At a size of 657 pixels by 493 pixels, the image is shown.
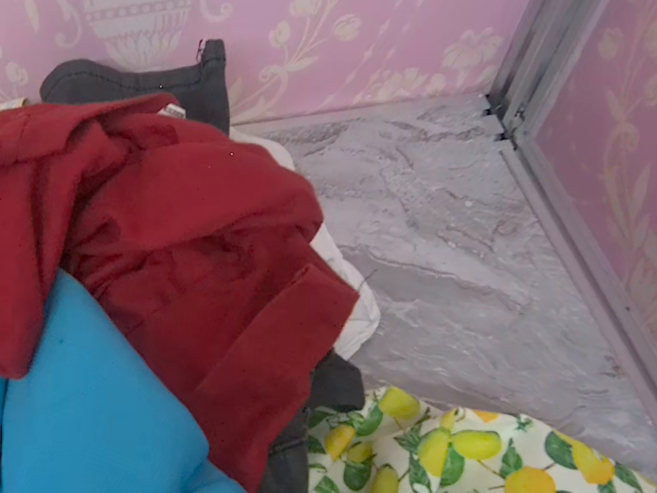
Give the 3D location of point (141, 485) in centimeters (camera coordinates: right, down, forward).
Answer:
(-6.7, 8.1, 19.9)

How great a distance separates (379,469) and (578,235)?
0.303 metres

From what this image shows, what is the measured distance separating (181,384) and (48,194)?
0.099 meters

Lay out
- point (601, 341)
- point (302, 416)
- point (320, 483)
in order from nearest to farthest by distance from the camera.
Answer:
point (302, 416) → point (320, 483) → point (601, 341)

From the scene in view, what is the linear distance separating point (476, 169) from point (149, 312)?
0.328 metres

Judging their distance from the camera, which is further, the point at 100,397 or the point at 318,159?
the point at 318,159

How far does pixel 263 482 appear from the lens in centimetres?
25.0

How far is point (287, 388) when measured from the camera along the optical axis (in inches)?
9.87

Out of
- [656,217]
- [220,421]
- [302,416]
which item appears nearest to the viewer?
[220,421]

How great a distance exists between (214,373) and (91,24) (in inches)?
12.10

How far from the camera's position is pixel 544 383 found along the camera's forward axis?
0.415 metres

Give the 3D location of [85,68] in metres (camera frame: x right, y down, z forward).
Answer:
(-0.177, -0.122, 0.406)

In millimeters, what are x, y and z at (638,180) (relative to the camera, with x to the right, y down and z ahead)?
(211, -42, 507)

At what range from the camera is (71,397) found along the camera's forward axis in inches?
8.59

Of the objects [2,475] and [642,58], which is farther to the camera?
[642,58]

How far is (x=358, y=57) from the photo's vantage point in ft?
1.741

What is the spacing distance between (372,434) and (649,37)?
1.064 feet

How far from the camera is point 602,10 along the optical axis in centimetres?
52.3

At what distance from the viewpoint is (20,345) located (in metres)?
0.224

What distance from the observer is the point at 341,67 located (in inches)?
21.01

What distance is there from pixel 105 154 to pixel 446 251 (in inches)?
11.07

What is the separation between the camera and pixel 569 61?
55.5 centimetres

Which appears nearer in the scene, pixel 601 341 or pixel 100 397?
pixel 100 397
